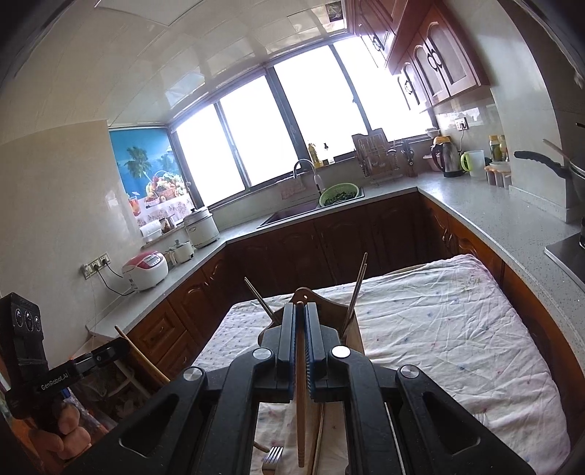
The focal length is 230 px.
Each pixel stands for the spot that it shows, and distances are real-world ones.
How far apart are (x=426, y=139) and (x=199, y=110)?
2.298 m

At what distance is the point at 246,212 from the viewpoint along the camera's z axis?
2.181m

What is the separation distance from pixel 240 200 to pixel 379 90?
172.5cm

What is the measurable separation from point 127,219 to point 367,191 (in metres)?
1.841

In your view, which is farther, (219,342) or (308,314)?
(219,342)

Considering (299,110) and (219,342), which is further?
(299,110)

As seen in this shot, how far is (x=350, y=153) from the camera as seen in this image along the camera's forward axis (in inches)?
69.96

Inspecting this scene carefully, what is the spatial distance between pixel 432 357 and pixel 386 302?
0.202 metres

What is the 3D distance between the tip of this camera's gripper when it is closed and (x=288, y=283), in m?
1.587

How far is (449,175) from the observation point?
3.699 feet

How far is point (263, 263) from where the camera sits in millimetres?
1678

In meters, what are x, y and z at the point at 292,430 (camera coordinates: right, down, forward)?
(-0.008, 0.292, 0.279)

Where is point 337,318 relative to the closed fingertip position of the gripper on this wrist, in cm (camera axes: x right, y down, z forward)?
(5.9, 6.5, 19.7)

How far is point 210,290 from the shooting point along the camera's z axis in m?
1.433

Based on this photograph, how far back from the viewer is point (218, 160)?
7.238 ft

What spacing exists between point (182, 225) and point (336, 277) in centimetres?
147.9

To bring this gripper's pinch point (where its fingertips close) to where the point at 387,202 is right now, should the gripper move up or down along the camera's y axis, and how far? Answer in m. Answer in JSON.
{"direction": "up", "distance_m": 0.331}

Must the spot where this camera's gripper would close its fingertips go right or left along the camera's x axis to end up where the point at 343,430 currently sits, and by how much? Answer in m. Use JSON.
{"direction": "right", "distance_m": 0.069}

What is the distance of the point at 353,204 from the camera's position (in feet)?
4.392

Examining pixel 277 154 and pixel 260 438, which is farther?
pixel 277 154

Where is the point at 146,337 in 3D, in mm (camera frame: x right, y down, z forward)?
(-758, 435, 889)

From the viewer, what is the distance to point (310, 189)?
1898 mm

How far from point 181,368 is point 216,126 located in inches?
88.69

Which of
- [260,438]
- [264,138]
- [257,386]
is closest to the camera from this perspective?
[257,386]

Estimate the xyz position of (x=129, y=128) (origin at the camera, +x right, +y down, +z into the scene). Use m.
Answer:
(-1.689, -1.237, 1.532)

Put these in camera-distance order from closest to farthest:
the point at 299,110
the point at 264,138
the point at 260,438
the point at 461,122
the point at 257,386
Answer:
1. the point at 257,386
2. the point at 260,438
3. the point at 461,122
4. the point at 299,110
5. the point at 264,138

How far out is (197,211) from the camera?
1751 mm
